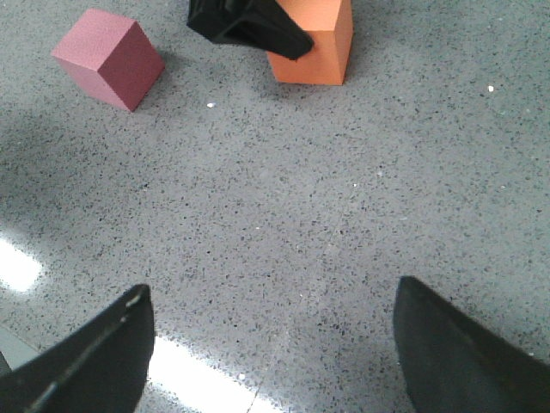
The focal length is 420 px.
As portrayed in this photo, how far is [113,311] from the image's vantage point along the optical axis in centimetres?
9.6

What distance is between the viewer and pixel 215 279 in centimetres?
31.7

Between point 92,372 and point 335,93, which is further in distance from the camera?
point 335,93

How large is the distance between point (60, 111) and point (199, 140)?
0.16 metres

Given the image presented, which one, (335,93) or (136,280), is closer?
(136,280)

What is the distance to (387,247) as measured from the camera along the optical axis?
11.83 inches

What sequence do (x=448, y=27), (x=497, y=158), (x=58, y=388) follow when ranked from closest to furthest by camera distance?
(x=58, y=388), (x=497, y=158), (x=448, y=27)

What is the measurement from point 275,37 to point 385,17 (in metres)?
0.14

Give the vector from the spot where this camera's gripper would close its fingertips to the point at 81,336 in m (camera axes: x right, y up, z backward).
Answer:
(-0.041, 0.004, 0.031)

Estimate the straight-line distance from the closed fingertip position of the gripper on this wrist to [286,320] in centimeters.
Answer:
18.5

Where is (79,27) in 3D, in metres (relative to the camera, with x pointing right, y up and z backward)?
(-0.173, 0.151, -0.383)

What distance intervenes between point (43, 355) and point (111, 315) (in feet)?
0.06

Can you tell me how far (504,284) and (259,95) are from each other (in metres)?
0.24

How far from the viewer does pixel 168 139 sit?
38.3 cm

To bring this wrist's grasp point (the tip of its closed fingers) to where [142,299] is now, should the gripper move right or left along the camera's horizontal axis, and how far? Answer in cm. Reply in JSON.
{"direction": "left", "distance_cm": 3.4}

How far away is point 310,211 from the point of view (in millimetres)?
324

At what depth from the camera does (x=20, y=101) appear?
44.6cm

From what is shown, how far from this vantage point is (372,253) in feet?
0.99

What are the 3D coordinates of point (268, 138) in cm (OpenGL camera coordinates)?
(-0.3, 5.0, -36.1)

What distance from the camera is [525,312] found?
0.27m

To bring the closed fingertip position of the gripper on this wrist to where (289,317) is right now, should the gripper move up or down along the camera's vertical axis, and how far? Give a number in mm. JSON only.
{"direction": "down", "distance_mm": 51}

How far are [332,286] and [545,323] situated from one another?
13.1 centimetres

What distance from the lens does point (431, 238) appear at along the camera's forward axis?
0.973 ft

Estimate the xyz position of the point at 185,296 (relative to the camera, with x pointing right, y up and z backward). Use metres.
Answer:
(-0.065, -0.074, -0.316)

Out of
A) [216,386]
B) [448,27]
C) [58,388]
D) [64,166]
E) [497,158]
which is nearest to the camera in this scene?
[58,388]

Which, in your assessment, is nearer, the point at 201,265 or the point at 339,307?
the point at 339,307

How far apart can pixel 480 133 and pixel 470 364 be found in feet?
0.94
